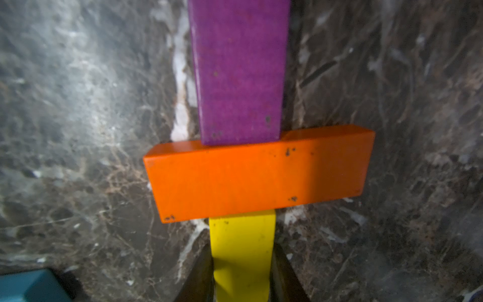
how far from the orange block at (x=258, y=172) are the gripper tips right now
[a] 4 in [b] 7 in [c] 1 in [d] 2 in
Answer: [d]
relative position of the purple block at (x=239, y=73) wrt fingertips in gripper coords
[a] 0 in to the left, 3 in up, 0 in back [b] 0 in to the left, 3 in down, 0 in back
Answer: [a]
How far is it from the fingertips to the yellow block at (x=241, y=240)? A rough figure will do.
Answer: 1 in.
